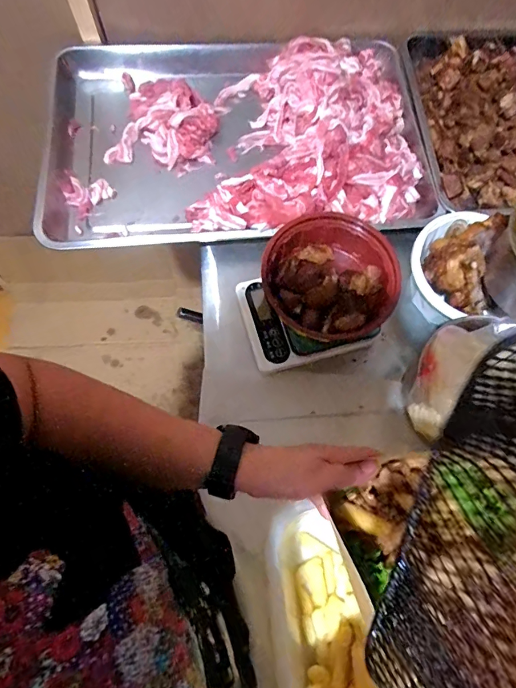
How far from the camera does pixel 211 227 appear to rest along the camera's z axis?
0.594m

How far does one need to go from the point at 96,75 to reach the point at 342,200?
1.687 ft

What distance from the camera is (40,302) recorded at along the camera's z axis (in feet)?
4.996

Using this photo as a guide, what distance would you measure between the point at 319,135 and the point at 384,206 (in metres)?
0.137

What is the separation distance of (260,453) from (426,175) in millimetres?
520

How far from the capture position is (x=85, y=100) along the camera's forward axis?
739 mm

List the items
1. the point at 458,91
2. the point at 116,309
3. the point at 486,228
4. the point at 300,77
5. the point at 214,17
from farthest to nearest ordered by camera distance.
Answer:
the point at 116,309
the point at 214,17
the point at 458,91
the point at 300,77
the point at 486,228

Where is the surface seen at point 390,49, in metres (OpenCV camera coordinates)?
(0.245, -0.542, 0.740)

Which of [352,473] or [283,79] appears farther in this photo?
[283,79]

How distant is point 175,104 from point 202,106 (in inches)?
1.78

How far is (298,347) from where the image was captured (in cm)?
54.0

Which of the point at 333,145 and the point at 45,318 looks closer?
the point at 333,145

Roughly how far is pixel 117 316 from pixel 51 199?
0.911 metres

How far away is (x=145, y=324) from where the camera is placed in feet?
4.983

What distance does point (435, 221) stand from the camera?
1.803ft

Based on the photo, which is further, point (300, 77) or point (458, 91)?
point (458, 91)

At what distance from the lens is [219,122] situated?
67.8 centimetres

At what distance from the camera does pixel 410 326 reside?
581mm

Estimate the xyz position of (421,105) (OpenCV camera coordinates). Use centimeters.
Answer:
(28.1, -41.1, 69.3)

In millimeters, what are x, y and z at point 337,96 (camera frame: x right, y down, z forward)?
(113, -353, 575)

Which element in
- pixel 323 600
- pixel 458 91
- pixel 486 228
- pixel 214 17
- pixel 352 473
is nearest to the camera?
pixel 352 473

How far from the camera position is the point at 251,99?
70.7cm

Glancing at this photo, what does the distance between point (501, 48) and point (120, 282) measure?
127.6 cm
